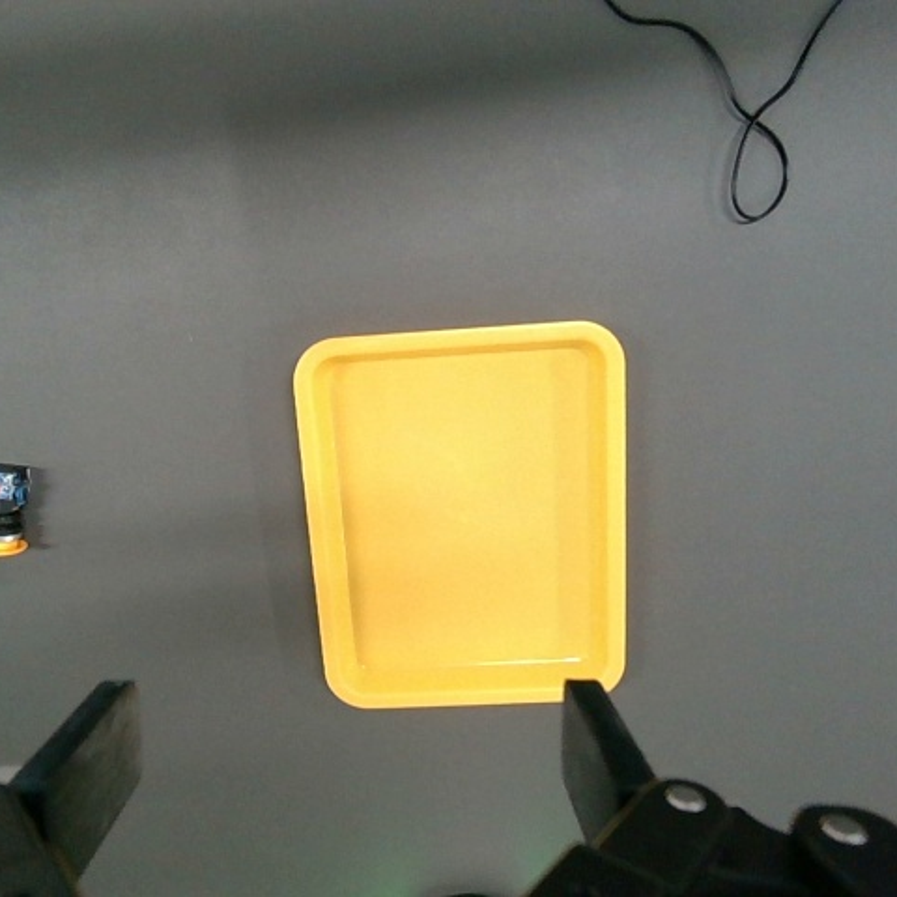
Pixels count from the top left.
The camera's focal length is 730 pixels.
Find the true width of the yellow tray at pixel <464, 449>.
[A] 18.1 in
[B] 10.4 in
[B] 10.4 in
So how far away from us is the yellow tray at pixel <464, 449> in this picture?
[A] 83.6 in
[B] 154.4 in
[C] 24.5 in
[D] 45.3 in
[C] 24.5 in
